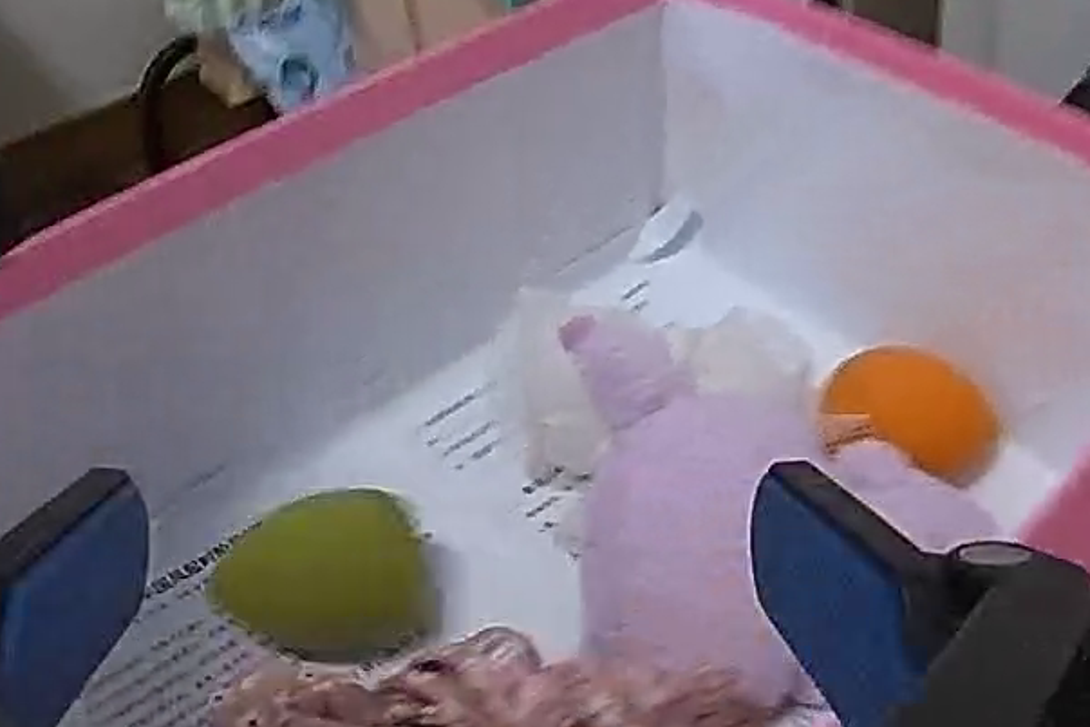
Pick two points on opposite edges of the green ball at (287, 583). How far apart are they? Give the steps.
True size ≈ 6.0 cm
Edge pixels: (206, 594), (434, 565)
Size in the image = √((434 - 206)² + (594 - 565)²) = 230 px
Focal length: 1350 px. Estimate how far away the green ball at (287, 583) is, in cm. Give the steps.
Depth = focal length × true size / size in the image = 1350 × 6.0 / 230 = 35.2 cm
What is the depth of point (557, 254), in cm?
43.6
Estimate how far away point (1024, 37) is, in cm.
106.1
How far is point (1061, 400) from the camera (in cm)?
34.8
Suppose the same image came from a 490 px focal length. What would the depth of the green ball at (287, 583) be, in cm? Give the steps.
Depth = focal length × true size / size in the image = 490 × 6.0 / 230 = 12.8 cm
